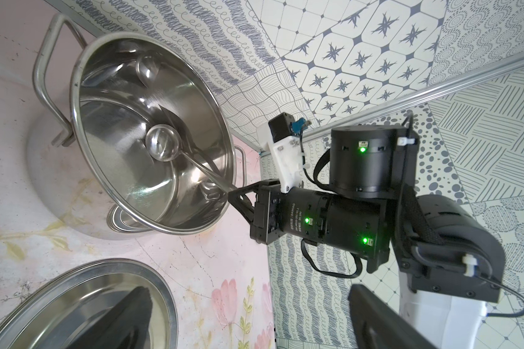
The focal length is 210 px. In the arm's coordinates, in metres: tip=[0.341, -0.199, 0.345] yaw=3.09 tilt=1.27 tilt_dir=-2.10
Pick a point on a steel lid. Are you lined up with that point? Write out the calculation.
Steel lid: pixel (68, 304)
Spot straight below the gripper: (26, 309)
Offset right in the image ~ 0.040 m
Offset up in the image ~ 0.005 m
Image right, in the arm's axes = (cos(yaw), sin(yaw)) = (cos(3.09), sin(3.09)) = (-0.999, 0.052)
Image up, in the arm's axes = (-sin(yaw), cos(yaw)) = (-0.052, -0.999)
Move = offset right * image right + offset up * image up = 0.040 * (-0.999, 0.052) + 0.005 * (-0.052, -0.999) = (-0.040, -0.003) m
New position = tip + move = (0.341, -0.199) + (-0.040, -0.003) = (0.301, -0.202) m
Distance to move = sqrt((-0.040)**2 + (-0.003)**2) = 0.040 m
Lined up (within 0.02 m)? 0.040 >= 0.02, so no
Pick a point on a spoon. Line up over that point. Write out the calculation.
Spoon: pixel (163, 142)
Spot straight below the gripper: (26, 309)
Offset right in the image ~ 0.101 m
Offset up in the image ~ 0.307 m
Image right, in the arm's axes = (cos(yaw), sin(yaw)) = (cos(3.09), sin(3.09)) = (-0.999, 0.052)
Image up, in the arm's axes = (-sin(yaw), cos(yaw)) = (-0.052, -0.999)
Move = offset right * image right + offset up * image up = 0.101 * (-0.999, 0.052) + 0.307 * (-0.052, -0.999) = (-0.117, -0.301) m
New position = tip + move = (0.341, -0.199) + (-0.117, -0.301) = (0.224, -0.500) m
Distance to move = sqrt((-0.117)**2 + (-0.301)**2) = 0.323 m
Lined up before moving (within 0.02 m)? 0.323 >= 0.02, so no
